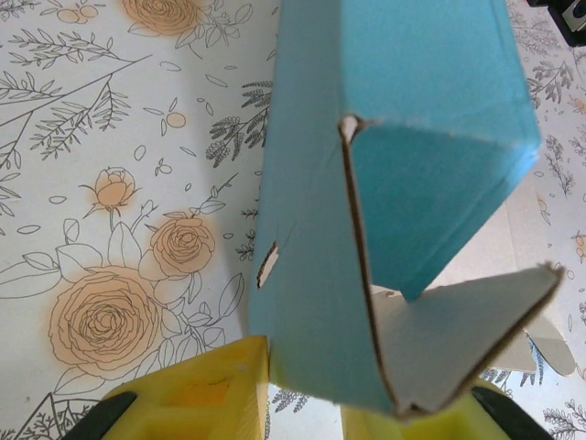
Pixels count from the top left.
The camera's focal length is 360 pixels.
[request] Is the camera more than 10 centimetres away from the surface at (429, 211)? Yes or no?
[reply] No.
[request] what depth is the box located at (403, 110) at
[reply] The distance between the camera and the box located at (403, 110) comes out to 5.5 centimetres.
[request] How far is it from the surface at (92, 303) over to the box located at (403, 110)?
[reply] Going straight from the surface at (92, 303) to the box located at (403, 110) covers 13.6 centimetres.
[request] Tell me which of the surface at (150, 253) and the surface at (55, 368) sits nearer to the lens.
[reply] Of the surface at (150, 253) and the surface at (55, 368), the lower depth value goes to the surface at (55, 368).
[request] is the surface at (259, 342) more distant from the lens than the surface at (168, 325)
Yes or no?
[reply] No.
